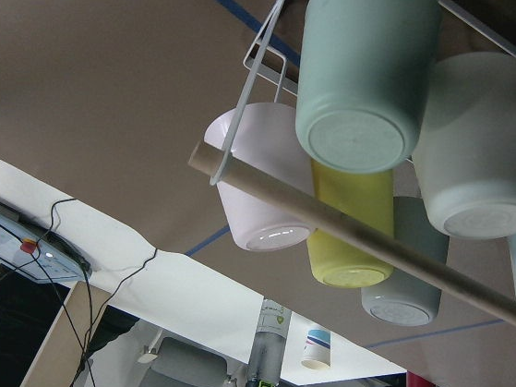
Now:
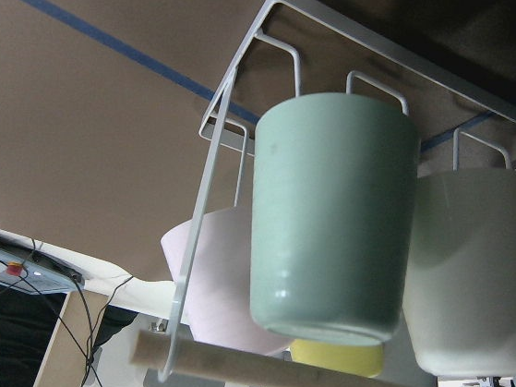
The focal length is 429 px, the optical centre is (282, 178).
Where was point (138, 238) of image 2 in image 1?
[163, 195]
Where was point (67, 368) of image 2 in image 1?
[61, 360]
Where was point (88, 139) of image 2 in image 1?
[142, 71]
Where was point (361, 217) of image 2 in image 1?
[393, 42]
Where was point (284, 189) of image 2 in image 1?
[332, 26]
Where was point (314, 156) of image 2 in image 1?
[358, 2]
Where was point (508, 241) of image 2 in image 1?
[509, 104]
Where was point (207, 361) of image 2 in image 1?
[251, 176]
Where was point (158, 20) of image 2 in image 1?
out of view
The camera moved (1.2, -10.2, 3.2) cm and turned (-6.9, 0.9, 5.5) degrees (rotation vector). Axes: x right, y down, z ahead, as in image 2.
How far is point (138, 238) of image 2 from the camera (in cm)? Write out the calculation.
Same point in image 1: (163, 195)
Lens distortion: small
Corrected for the turn = (163, 195) rotated by (6.9, -0.9, -5.5) degrees = (155, 155)
Disparity in y = 155 - 238 = -83 px
Pixels from centre = 155 - 178 = -23 px
Depth = (focal length · move down - pixels from centre · move ahead) / disparity = (429 · (-10.2) - (-23) · 3.2) / (-83) = (-4375.8 - (-73.6)) / (-83) = -4302.2 / (-83) = 51.8 cm
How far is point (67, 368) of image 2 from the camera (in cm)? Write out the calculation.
Same point in image 1: (61, 360)
Lens distortion: small
Corrected for the turn = (61, 360) rotated by (6.9, -0.9, -5.5) degrees = (78, 322)
Disparity in y = 322 - 368 = -46 px
Pixels from centre = 322 - 178 = 144 px
Depth = (focal length · move down - pixels from centre · move ahead) / disparity = (429 · (-10.2) - 144 · 3.2) / (-46) = (-4375.8 - 460.8) / (-46) = -4836.6 / (-46) = 105.1 cm
